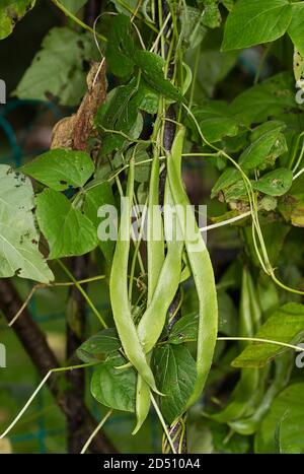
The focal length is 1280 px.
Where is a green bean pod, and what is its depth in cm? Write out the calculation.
Location: (153, 278)
Opposite edges: (135, 432), (157, 154)
Apparent size = √((157 - 135)² + (432 - 154)²) = 279 px
Actual size ≈ 20.1 cm
Distance = focal length · actual size / apparent size = 1280 · 20.1 / 279 = 92.2 cm
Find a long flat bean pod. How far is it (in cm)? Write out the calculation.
Location: (198, 272)
Opposite edges: (179, 128), (196, 400)
Apparent size = √((196 - 179)² + (400 - 128)²) = 273 px
Actual size ≈ 19.5 cm
Distance = focal length · actual size / apparent size = 1280 · 19.5 / 273 = 91.4 cm
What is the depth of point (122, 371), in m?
0.956
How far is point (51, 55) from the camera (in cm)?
134.3
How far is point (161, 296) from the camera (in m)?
0.916
